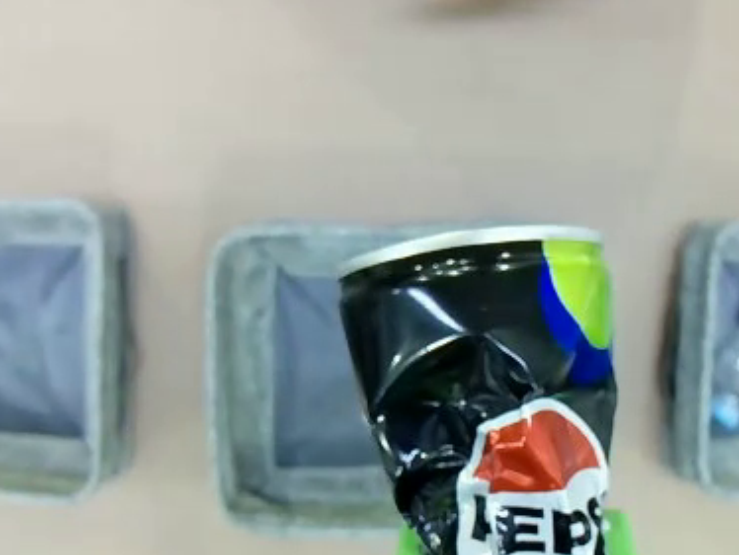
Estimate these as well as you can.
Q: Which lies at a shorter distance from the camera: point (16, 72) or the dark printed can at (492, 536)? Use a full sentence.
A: For point (16, 72) versus the dark printed can at (492, 536), closer to the camera is the dark printed can at (492, 536).
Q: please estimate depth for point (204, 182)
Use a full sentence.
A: The photo places point (204, 182) at a depth of 57.9 centimeters.
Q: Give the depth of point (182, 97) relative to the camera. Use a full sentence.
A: Seen from the camera, point (182, 97) lies at a depth of 57.7 centimeters.
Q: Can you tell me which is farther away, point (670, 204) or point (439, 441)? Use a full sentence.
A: For point (670, 204) versus point (439, 441), the deeper object is point (670, 204).
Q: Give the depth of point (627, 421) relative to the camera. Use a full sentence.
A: The distance from the camera to point (627, 421) comes out to 58.3 centimeters.
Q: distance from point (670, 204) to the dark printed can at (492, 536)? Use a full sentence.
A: The estimated distance from the dark printed can at (492, 536) to point (670, 204) is 54.3 centimeters.
